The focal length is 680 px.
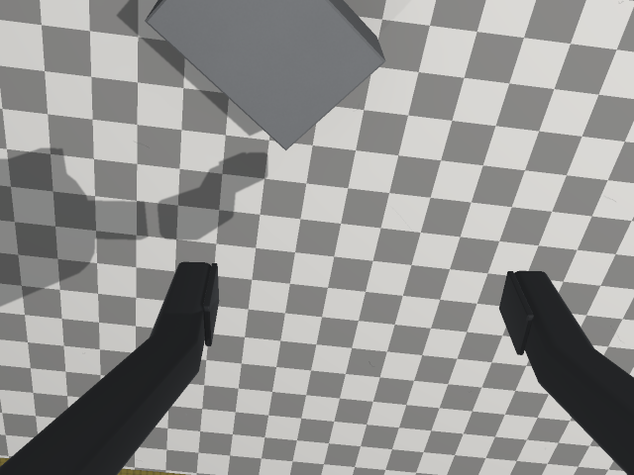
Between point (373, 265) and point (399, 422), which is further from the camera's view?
point (399, 422)

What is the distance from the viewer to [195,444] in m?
0.395

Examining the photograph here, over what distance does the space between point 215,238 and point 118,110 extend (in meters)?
0.074

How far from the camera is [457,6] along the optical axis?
263mm

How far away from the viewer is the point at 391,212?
0.312m

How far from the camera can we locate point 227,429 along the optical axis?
0.389 meters

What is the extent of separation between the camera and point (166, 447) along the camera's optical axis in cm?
39.6

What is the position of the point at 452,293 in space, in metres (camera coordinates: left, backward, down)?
(-0.067, -0.339, 0.028)

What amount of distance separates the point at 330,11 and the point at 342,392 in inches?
8.52

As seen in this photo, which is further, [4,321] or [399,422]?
[399,422]

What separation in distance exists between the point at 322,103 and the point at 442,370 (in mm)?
181

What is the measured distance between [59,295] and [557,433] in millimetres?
286

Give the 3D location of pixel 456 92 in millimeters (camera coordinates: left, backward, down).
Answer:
(-57, -282, -59)

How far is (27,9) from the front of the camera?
0.842 feet

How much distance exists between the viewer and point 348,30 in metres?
0.235

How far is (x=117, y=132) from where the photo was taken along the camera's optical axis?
286 mm

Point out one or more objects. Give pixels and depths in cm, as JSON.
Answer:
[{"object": "block", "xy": [273, 55], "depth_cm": 23.9}]
